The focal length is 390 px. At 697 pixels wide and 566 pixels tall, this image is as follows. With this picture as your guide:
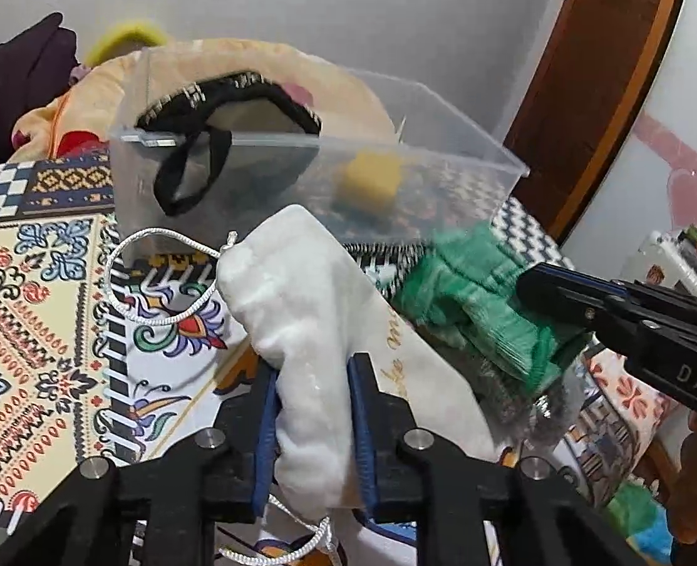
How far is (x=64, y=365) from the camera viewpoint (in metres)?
0.13

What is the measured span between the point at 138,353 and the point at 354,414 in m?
0.11

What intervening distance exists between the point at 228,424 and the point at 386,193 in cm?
16.2

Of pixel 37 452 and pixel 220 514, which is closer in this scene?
pixel 220 514

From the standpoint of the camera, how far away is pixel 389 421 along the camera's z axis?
0.09 m

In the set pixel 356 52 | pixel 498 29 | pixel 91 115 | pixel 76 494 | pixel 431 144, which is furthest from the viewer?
pixel 498 29

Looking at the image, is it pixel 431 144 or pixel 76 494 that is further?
pixel 431 144

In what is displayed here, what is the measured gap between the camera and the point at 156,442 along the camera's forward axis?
12.8 centimetres

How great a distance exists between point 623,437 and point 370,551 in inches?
7.57

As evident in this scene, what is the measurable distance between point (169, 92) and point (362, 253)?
199mm

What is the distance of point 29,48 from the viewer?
0.49 meters

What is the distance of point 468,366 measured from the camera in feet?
0.59

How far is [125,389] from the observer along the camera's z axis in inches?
5.41

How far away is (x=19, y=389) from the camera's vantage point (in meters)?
0.12

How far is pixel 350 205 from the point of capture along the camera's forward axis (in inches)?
8.35

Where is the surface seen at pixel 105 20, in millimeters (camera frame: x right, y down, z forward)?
(-890, -983, 973)

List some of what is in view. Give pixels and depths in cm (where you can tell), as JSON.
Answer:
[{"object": "yellow sponge", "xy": [371, 181], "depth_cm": 20.2}, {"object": "clear plastic bin", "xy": [441, 165]}, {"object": "black chain-trimmed bag", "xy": [228, 109]}, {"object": "white drawstring pouch", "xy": [310, 315], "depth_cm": 11.0}]

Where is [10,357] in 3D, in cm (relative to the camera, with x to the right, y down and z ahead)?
(-15.2, 3.7, 12.2)
